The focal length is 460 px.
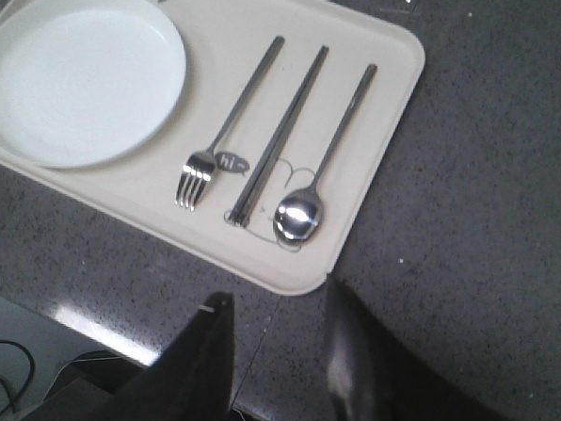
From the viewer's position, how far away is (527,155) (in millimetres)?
388

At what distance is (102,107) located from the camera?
1.322ft

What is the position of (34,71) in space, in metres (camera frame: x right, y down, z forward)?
(-0.223, -0.126, 0.416)

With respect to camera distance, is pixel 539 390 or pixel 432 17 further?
pixel 432 17

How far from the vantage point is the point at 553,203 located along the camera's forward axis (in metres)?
0.375

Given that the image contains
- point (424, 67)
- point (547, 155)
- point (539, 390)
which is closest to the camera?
point (539, 390)

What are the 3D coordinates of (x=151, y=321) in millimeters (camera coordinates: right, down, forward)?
(-97, 83, 349)

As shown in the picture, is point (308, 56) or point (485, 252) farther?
point (308, 56)

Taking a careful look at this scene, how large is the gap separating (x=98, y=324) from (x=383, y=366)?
1.038 feet

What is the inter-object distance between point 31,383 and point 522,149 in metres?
1.156

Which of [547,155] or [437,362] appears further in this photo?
[547,155]

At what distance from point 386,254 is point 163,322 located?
177 millimetres

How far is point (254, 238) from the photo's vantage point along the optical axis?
1.207ft

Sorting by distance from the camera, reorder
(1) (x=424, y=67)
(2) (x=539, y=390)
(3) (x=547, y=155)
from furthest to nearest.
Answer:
(1) (x=424, y=67) → (3) (x=547, y=155) → (2) (x=539, y=390)

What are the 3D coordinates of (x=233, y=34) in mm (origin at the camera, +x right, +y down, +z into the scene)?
(-43, -164, 429)

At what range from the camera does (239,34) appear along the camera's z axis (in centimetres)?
42.9

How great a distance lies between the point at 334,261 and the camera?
34.8cm

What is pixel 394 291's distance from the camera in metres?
0.354

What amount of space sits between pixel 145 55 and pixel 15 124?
0.417 feet

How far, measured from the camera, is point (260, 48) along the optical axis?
424mm

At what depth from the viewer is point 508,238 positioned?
0.366 metres

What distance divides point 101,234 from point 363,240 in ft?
0.685

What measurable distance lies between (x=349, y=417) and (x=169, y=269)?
286 millimetres
